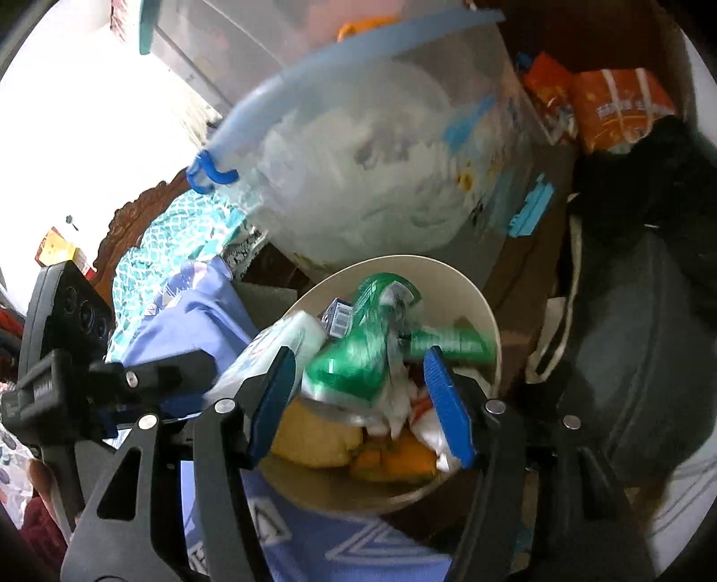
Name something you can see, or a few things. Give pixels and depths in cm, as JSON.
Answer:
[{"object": "green can", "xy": [359, 353], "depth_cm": 14.7}, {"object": "bin", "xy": [486, 322], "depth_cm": 16.0}]

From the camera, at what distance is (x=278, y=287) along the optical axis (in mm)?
647

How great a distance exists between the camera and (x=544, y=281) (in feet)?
1.209

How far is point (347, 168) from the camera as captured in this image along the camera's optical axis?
0.684 ft

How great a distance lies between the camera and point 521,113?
16.17 inches

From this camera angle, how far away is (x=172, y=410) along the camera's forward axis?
155mm

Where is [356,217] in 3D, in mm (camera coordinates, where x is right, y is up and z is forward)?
(-1, 68, 257)

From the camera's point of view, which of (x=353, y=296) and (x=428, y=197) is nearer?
(x=428, y=197)

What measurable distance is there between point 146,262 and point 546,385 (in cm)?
220.0

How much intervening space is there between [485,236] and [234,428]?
1.282ft

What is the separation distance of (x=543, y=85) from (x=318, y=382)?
855 mm

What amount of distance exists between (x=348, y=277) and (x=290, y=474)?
18.6 centimetres

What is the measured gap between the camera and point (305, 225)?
1.038 ft

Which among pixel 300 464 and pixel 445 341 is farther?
pixel 300 464

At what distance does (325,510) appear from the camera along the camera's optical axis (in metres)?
0.124

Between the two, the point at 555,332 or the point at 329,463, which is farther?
the point at 555,332

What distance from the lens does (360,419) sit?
162 millimetres

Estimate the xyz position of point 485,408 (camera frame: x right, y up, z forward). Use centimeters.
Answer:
(4.0, -3.7, 7.4)
